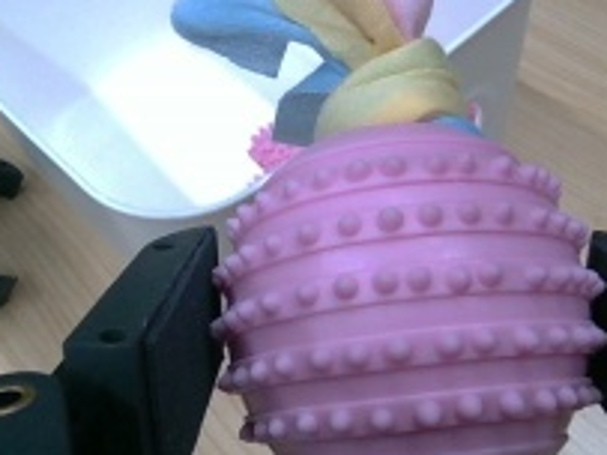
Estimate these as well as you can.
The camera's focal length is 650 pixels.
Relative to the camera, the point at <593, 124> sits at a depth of 362 mm.
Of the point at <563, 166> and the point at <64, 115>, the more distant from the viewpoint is the point at <64, 115>.
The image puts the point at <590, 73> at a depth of 384 mm.
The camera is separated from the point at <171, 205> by 365 mm.
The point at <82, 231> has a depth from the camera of 368 mm.
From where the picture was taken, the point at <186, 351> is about 84 mm away.
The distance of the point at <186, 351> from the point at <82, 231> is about 303 mm.
